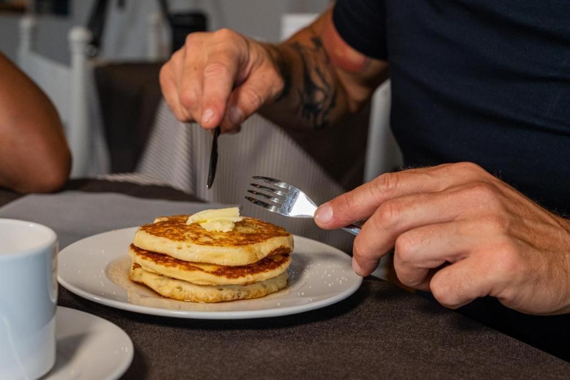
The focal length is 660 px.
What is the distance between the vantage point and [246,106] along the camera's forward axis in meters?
1.05

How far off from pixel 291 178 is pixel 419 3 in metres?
0.81

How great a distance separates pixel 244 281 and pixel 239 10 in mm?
4517

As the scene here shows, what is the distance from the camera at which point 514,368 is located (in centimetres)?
50

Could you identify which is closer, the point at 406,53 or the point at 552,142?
the point at 552,142

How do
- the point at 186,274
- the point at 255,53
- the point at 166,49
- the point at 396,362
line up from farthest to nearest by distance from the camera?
the point at 166,49, the point at 255,53, the point at 186,274, the point at 396,362

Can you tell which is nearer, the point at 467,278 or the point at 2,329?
the point at 2,329

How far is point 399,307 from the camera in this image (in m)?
0.62

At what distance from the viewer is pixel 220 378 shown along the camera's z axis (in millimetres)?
453

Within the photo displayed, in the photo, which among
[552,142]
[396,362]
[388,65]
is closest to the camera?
[396,362]

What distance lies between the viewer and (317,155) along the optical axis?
220 cm

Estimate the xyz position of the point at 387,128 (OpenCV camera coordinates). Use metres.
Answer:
(0.34, -0.20, 2.17)

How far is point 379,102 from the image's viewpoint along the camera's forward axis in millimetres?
2141

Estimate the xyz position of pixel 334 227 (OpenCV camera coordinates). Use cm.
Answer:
(5, 4, 62)

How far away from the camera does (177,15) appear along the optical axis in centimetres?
406

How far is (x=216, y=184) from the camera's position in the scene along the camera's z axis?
5.26ft

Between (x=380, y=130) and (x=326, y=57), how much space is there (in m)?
0.77

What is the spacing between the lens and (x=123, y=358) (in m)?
0.43

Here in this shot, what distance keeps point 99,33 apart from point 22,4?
1.82m

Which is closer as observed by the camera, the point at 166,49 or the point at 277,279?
the point at 277,279

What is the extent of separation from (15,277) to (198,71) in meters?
0.65

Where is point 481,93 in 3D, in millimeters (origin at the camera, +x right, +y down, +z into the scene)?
(308, -151, 1026)

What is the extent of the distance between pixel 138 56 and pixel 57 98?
13.8 feet
